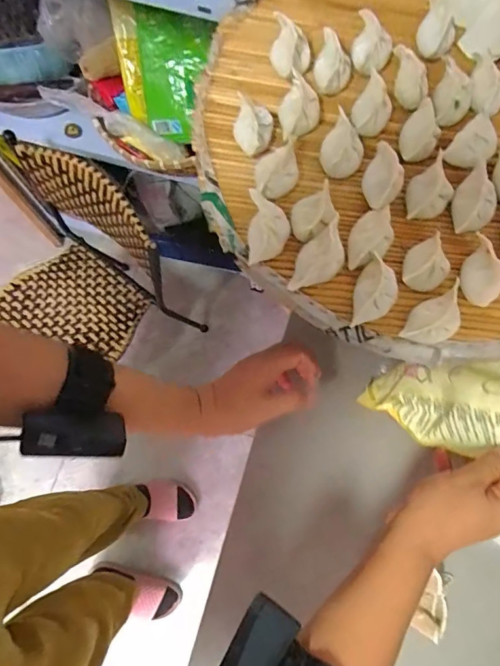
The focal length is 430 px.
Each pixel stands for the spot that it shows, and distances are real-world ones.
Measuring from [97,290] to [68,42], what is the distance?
1.565 feet

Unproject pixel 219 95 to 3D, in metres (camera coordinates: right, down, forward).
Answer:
(-0.026, -0.224, 0.448)

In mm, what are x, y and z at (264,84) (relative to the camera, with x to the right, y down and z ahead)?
(17, -243, 459)

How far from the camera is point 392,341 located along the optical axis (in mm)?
360

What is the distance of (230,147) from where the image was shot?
42.8 cm

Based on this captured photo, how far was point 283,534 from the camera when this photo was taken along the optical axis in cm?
45.0

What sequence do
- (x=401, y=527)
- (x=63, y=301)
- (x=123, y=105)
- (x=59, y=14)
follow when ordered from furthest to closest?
(x=63, y=301) → (x=123, y=105) → (x=59, y=14) → (x=401, y=527)

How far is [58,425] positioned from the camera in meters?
0.32

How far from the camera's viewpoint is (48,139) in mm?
1053

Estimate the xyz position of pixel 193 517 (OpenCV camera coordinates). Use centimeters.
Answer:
(-15.4, 52.3, 116.1)

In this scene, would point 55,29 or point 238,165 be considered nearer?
point 238,165

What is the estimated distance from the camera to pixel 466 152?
39.4 cm

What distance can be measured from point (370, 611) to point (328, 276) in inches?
10.18

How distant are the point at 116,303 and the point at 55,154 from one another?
32.2cm

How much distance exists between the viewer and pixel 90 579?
99.1 centimetres

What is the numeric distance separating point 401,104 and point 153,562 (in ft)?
3.82

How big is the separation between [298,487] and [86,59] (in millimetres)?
888

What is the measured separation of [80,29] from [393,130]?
0.72m

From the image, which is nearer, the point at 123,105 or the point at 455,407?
the point at 455,407

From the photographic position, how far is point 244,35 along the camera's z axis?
463mm

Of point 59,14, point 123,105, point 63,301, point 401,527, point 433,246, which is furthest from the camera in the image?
point 63,301

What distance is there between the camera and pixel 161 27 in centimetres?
84.2
